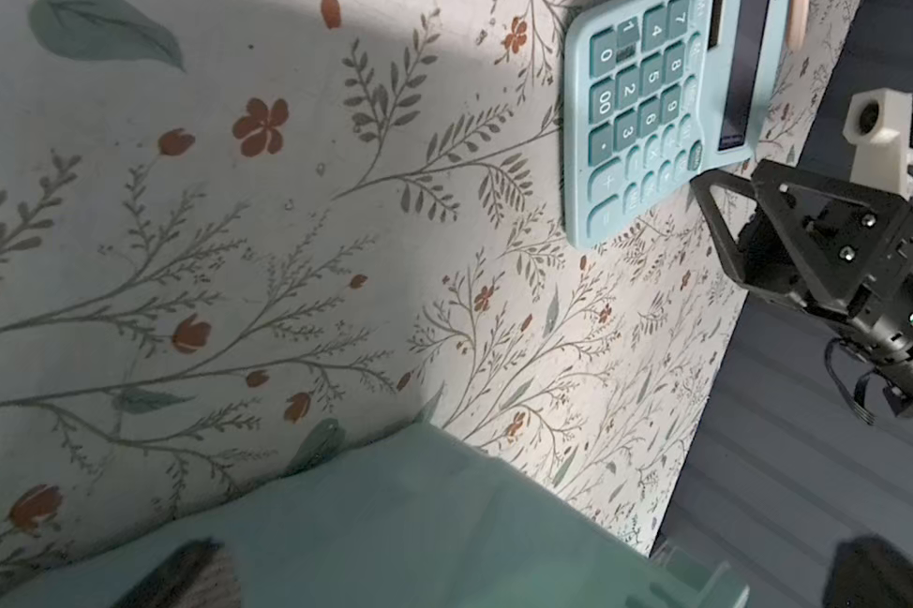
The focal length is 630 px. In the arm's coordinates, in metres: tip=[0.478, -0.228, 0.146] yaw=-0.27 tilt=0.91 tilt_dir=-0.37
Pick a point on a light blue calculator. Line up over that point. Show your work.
Light blue calculator: pixel (667, 109)
Spot straight below the gripper: (136, 258)
Offset right in the picture ~ 0.241 m
Offset up in the picture ~ -0.033 m (as if seen from straight overhead; perspective puts the point's pixel above the landing spot)
Picture right, in the arm's axes = (cos(yaw), sin(yaw)) = (cos(-0.27), sin(-0.27)) = (0.964, -0.267)
Picture up, in the arm's axes = (-sin(yaw), cos(yaw)) = (0.267, 0.964)
Move = offset right * picture right + offset up * picture up = 0.241 * (0.964, -0.267) + (-0.033) * (0.267, 0.964) = (0.224, -0.096) m
Target = tip + move = (0.478, -0.228) + (0.224, -0.096) = (0.702, -0.324) m
Distance to move = sqrt(0.224**2 + (-0.096)**2) = 0.244 m
Lined up before the move (within 0.02 m)? 0.244 >= 0.02, so no
